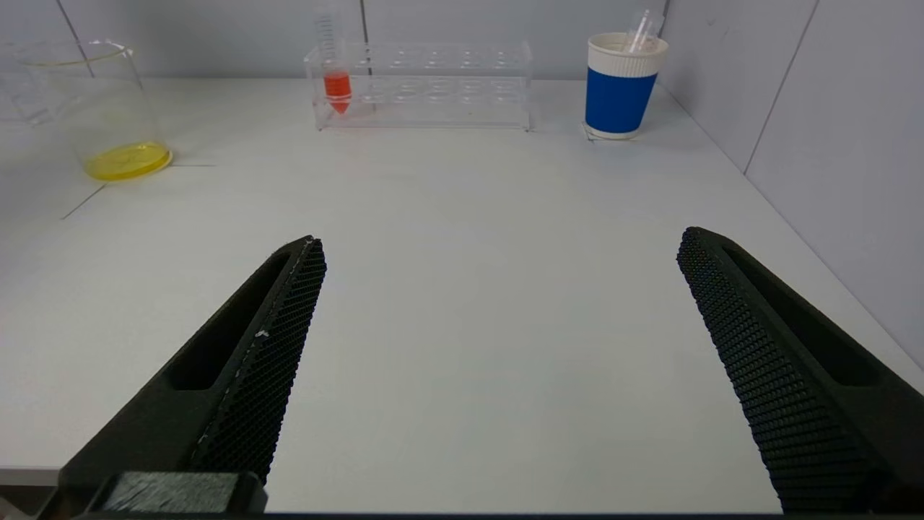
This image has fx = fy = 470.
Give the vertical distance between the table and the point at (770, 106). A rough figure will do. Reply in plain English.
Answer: Measured up from the table, the point at (770, 106) is at 6 centimeters.
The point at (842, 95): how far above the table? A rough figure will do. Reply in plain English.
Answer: Measured up from the table, the point at (842, 95) is at 10 centimeters.
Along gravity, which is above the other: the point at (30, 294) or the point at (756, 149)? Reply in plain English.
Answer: The one that's higher is the point at (756, 149).
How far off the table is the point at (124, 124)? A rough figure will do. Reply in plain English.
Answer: Measured up from the table, the point at (124, 124) is at 5 centimeters.
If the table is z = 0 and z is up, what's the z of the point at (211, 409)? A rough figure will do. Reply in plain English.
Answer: Relative to the table, the height of the point at (211, 409) is 15 centimeters.
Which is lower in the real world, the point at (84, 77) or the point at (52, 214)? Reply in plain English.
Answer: Of the point at (84, 77) and the point at (52, 214), the point at (52, 214) is lower.
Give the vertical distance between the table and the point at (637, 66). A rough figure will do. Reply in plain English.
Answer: The point at (637, 66) is 8 centimeters above the table.
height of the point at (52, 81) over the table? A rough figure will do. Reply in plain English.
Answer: Measured up from the table, the point at (52, 81) is at 9 centimeters.
